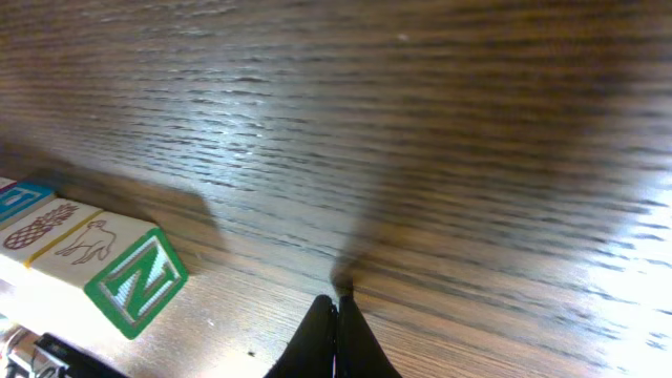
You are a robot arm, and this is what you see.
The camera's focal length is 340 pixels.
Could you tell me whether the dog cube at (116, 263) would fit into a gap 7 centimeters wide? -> Yes
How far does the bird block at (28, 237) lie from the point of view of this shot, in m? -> Roughly 0.118 meters.
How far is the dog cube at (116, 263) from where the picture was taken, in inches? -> About 4.1 inches from the camera.
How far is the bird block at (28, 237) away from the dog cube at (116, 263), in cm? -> roughly 4.2 centimeters
